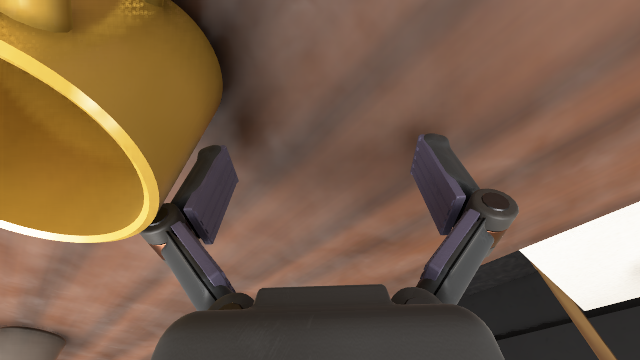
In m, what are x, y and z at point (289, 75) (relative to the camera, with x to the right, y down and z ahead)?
(-0.015, -0.051, 0.124)

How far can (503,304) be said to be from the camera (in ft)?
6.19

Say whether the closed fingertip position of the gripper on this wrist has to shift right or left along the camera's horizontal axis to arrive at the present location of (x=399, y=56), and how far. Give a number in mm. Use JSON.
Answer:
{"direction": "right", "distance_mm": 36}

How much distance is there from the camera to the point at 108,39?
0.06 meters

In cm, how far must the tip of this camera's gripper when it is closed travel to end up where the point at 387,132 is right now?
4.1

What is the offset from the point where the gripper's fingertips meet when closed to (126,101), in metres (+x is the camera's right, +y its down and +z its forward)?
(-0.048, -0.007, -0.075)

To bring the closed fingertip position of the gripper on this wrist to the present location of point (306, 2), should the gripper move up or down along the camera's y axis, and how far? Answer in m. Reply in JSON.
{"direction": "up", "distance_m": 0.061}

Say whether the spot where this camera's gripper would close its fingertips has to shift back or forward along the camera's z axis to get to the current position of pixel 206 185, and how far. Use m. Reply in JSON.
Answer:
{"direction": "back", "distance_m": 0.027}

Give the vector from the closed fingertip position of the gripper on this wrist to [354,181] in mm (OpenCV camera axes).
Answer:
(22, 13, 34)

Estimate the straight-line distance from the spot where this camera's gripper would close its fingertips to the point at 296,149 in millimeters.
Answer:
24

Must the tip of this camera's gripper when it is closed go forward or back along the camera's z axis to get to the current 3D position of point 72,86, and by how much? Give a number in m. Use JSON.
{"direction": "back", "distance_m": 0.084}

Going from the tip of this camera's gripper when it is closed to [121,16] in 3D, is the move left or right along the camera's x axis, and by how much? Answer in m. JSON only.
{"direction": "left", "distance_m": 0.059}

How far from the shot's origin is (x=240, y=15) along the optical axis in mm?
107

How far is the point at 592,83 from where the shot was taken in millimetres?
127

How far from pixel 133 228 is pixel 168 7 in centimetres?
8.2

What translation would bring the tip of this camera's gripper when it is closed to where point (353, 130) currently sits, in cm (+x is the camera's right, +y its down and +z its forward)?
(1.8, -1.6, 0.8)

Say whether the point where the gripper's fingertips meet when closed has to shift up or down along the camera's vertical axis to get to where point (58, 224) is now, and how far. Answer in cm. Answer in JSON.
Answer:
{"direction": "down", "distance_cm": 2.7}

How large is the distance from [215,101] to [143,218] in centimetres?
6.0

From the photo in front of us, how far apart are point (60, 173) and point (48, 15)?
0.228 feet

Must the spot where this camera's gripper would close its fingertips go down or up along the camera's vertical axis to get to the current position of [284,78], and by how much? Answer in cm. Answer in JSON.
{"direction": "up", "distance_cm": 3.8}
